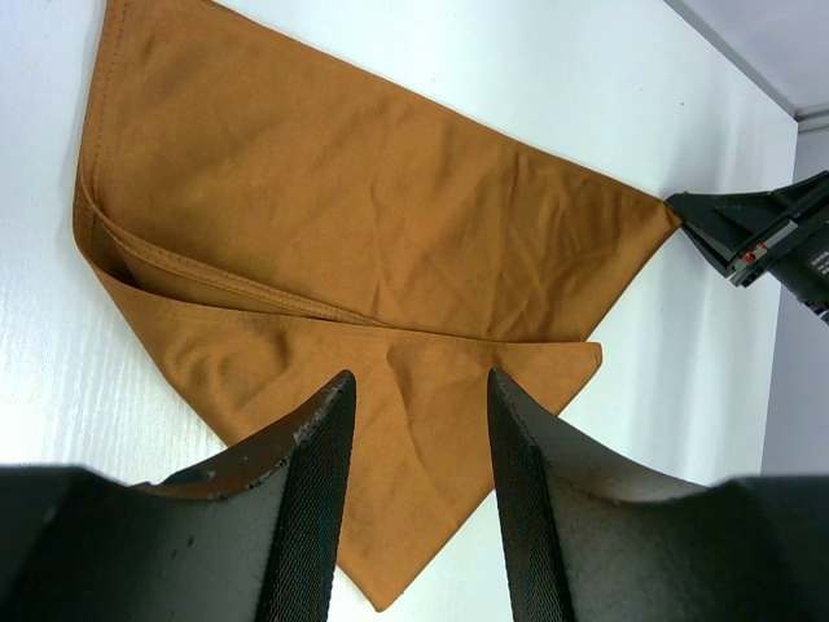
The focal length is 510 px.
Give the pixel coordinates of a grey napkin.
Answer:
no grey napkin visible
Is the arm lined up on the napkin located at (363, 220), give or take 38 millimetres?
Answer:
no
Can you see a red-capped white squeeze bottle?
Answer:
no
